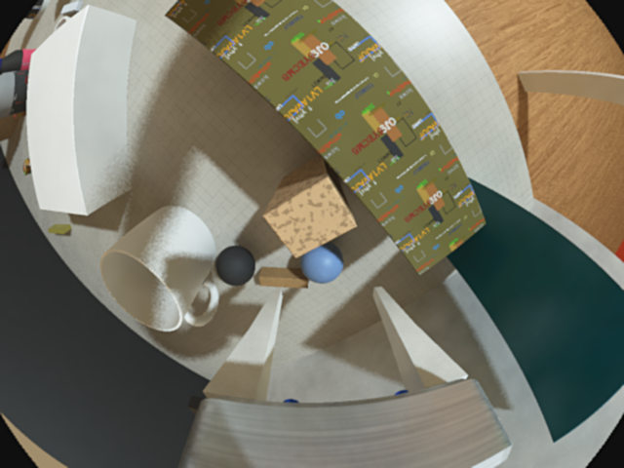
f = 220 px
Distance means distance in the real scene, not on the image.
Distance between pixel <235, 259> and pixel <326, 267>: 0.09 m
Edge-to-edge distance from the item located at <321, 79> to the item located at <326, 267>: 0.05 m
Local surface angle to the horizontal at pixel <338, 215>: 0 deg
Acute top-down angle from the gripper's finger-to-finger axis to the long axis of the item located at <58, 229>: 2 deg
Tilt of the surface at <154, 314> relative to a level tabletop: 90 deg
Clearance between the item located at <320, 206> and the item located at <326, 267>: 0.03 m
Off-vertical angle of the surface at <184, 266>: 0 deg
